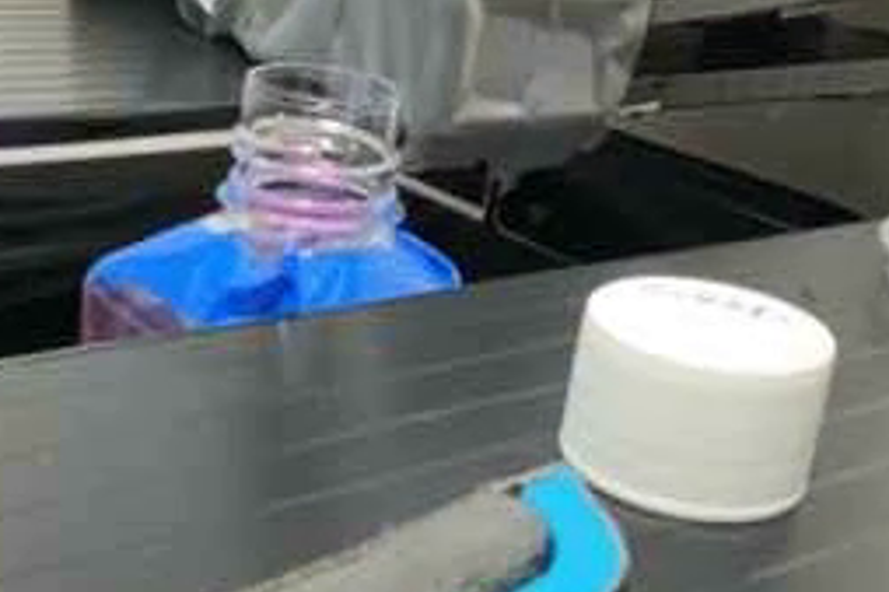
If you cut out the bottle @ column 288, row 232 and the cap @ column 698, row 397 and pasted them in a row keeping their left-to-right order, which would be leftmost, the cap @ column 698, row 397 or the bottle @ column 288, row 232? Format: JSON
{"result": "the bottle"}
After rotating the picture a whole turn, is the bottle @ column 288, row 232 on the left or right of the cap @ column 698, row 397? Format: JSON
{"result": "left"}
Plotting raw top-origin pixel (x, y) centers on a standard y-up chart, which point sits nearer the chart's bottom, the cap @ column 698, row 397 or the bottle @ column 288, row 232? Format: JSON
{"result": "the bottle"}
